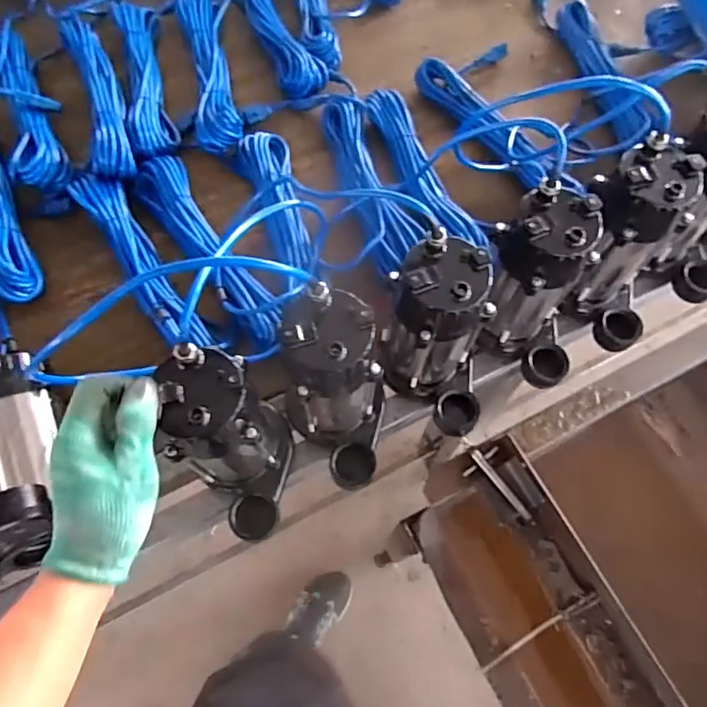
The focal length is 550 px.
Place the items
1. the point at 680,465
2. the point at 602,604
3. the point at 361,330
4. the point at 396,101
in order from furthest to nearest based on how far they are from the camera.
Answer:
the point at 396,101, the point at 680,465, the point at 602,604, the point at 361,330

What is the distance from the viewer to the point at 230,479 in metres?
0.654

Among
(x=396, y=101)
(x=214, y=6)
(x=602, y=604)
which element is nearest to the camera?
(x=602, y=604)

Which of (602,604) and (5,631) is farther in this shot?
(602,604)

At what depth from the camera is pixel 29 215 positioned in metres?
0.822

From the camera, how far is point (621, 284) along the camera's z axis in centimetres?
74.5

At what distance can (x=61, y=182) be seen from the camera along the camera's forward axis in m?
0.812

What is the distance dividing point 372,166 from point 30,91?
56.9 cm

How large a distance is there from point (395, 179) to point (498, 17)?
46.7 centimetres

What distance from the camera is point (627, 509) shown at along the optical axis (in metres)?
0.816

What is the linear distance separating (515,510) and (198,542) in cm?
94.2

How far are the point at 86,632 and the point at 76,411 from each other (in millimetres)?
149

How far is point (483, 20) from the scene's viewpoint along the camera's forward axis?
3.404 feet

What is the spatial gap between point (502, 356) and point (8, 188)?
29.92 inches

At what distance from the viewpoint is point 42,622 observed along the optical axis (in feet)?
1.129

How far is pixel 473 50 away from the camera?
1000 mm

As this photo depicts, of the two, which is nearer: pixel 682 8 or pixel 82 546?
pixel 82 546

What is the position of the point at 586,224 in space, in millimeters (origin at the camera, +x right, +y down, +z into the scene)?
(240, -132, 565)

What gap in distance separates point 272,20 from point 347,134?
305 millimetres

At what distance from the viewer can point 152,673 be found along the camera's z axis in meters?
1.352

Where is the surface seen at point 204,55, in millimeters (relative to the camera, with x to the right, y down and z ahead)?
(-253, -506, 932)

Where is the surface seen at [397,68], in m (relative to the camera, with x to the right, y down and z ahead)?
(0.079, -0.511, 0.985)

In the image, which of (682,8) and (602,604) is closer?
(602,604)
